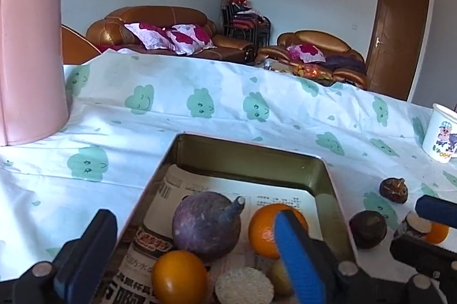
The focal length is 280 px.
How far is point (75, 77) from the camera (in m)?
0.418
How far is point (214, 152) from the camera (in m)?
0.278
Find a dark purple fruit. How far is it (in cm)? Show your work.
Pixel: (206, 221)
Endpoints: (172, 219), (240, 232)
Apparent span = √((240 − 172)² + (232 − 219)²) = 69 px
Real span ≈ 4.6 cm
Depth = focal length × real span ÷ apparent span = 280 × 4.6 ÷ 69 = 18.7 cm
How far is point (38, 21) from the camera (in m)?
0.264
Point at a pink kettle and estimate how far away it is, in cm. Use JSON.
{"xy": [3, 19], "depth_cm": 22.7}
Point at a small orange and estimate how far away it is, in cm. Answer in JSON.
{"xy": [178, 272], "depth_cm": 14.6}
